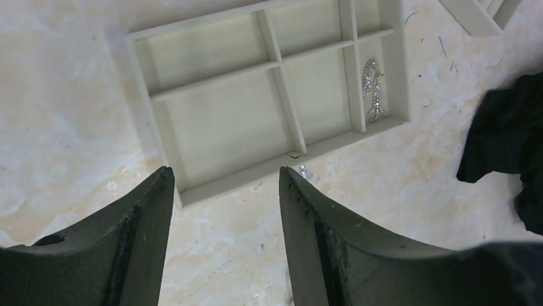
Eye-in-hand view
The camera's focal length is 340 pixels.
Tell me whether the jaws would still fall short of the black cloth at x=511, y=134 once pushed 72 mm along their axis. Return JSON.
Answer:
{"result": true}
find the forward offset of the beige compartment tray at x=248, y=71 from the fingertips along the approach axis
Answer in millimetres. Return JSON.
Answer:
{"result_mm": 130}
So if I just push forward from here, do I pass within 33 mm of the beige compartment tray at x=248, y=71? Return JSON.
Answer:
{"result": false}
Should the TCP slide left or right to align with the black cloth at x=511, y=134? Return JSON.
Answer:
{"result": "right"}
